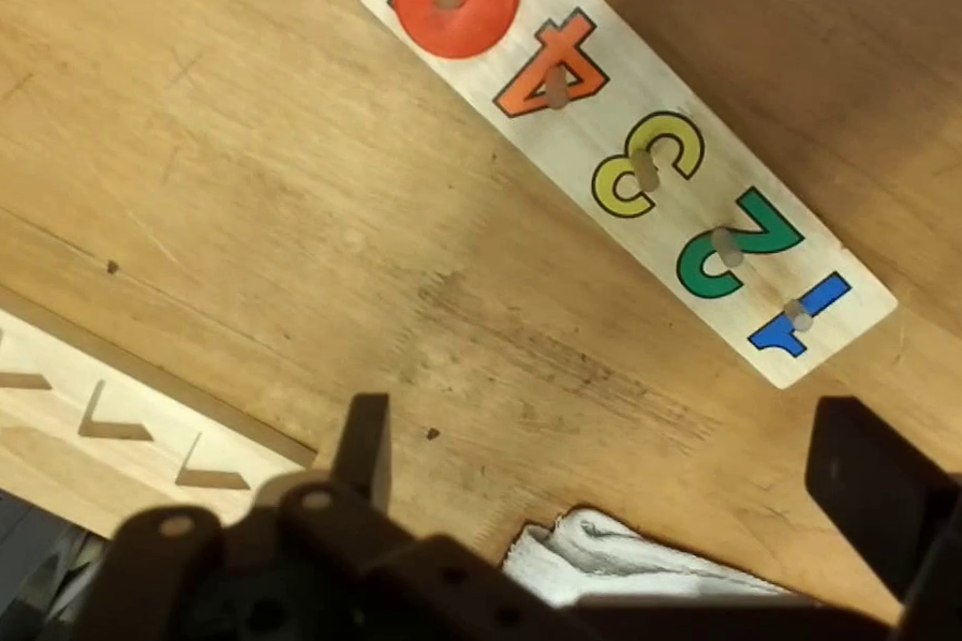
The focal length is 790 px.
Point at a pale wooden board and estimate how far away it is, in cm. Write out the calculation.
Position in the image: (567, 139)
Endpoints: (573, 200), (683, 82)
Span in the image = √((683 − 573)² + (200 − 82)²) = 161 px
Real span ≈ 5.5 cm
Depth = focal length × real span ÷ span in the image = 790 × 5.5 ÷ 161 = 27.0 cm
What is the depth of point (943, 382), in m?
0.306
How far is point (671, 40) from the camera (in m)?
0.263
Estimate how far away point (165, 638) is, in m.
0.087
